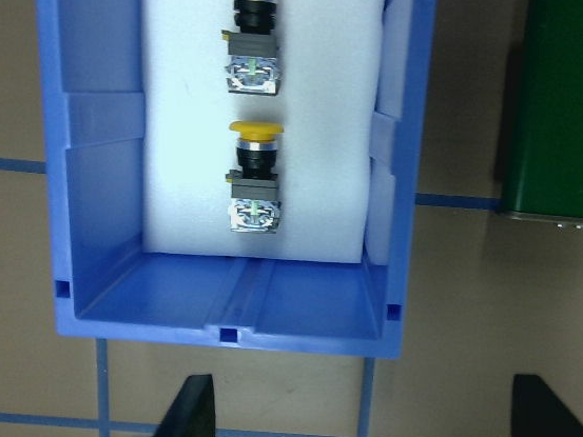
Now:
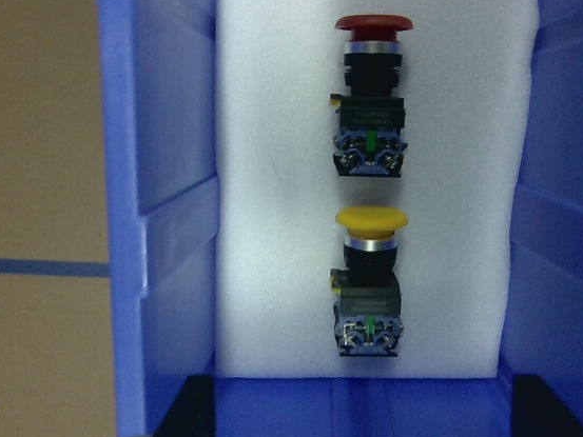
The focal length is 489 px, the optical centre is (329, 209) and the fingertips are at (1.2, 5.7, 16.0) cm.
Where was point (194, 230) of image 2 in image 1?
[117, 121]
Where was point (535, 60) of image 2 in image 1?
[384, 16]
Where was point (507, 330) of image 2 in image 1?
[368, 227]
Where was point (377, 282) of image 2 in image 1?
[261, 177]
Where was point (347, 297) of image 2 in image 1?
[236, 185]
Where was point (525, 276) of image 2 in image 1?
[380, 185]
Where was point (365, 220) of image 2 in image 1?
[251, 127]
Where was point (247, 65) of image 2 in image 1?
[164, 7]
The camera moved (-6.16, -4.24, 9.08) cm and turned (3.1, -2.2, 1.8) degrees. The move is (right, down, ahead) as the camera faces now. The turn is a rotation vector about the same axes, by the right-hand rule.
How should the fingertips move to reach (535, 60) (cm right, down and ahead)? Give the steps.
In image 1: (384, 16)
Lens distortion: small
With the camera's turn undone = (384, 16) rotated by (-3.1, 2.2, -1.8) degrees = (396, 43)
Parallax in x = 396 - 535 = -139 px
Pixels from centre = 396 - 329 = 67 px
Depth = (focal length * move right - pixels from centre * move ahead) / parallax = (489 * (-6.16) - 67 * 9.08) / (-139) = (-3012.24 - 608.36) / (-139) = -3620.6 / (-139) = 26.0 cm
Right of the camera = (x - centre x) * depth / focal length = (535 - 329) * 26.0 / 489 = 11.0 cm
Down from the camera = (y - centre y) * depth / focal length = (60 - 209) * 26.0 / 489 = -7.9 cm
Offset = (right, down, depth) - fingertips = (11.0, -7.9, 26.0) - (1.2, 5.7, 16.0) = (9.8, -13.6, 10.0) cm
Is that point where the fingertips would close? no
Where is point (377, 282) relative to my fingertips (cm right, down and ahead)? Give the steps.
In image 1: (261, 177)
Lens distortion: small
With the camera's turn undone = (261, 177) rotated by (-3.1, 2.2, -1.8) degrees = (280, 205)
Parallax in x = 280 - 377 = -97 px
Pixels from centre = 280 - 329 = -49 px
Depth = (focal length * move right - pixels from centre * move ahead) / parallax = (489 * (-6.16) - (-49) * 9.08) / (-97) = (-3012.24 - (-444.92)) / (-97) = -2567.32 / (-97) = 26.5 cm
Right of the camera = (x - centre x) * depth / focal length = (377 - 329) * 26.5 / 489 = 2.6 cm
Down from the camera = (y - centre y) * depth / focal length = (282 - 209) * 26.5 / 489 = 4.0 cm
Offset = (right, down, depth) - fingertips = (2.6, 4.0, 26.5) - (1.2, 5.7, 16.0) = (1.4, -1.7, 10.5) cm
Is that point where the fingertips would close? no
